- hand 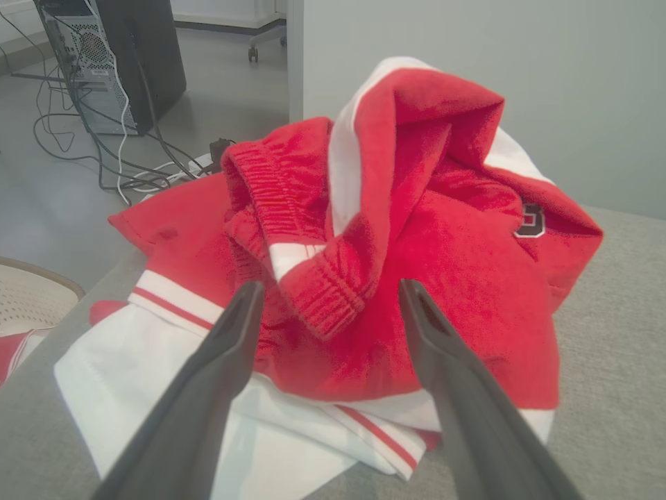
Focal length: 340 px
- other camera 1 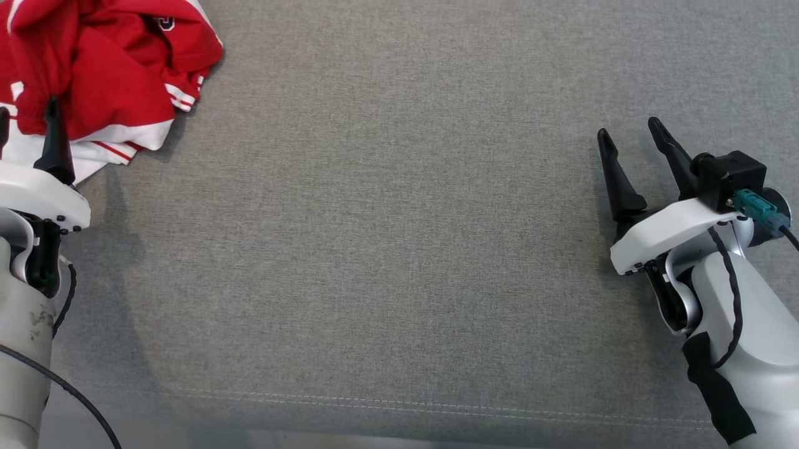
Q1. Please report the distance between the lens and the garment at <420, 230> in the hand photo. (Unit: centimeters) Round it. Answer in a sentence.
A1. It's roughly 14 centimetres from the lens.

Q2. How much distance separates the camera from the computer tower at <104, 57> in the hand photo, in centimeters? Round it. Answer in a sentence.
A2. The computer tower at <104, 57> in the hand photo sits about 95 centimetres away.

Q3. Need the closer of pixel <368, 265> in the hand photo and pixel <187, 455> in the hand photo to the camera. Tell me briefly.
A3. Should be pixel <187, 455> in the hand photo.

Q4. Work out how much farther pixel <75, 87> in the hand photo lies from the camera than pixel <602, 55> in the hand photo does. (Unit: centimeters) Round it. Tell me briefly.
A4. About 60 centimetres.

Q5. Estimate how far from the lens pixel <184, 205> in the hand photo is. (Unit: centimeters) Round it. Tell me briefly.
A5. 22 centimetres, roughly.

